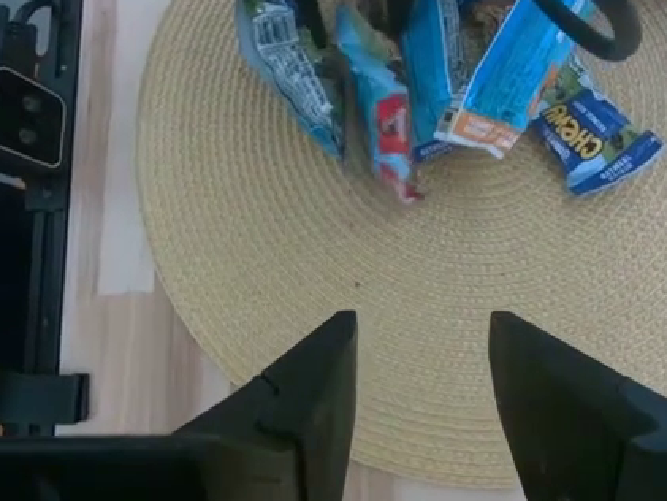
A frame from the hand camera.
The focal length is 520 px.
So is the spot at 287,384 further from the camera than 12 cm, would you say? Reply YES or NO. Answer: NO.
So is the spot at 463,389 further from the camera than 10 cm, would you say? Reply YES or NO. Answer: YES.
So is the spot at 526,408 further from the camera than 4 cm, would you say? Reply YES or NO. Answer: YES.
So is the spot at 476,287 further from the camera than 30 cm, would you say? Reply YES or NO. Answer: NO.
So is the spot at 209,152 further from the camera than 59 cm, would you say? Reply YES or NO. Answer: NO.
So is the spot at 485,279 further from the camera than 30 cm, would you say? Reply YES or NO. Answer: NO.
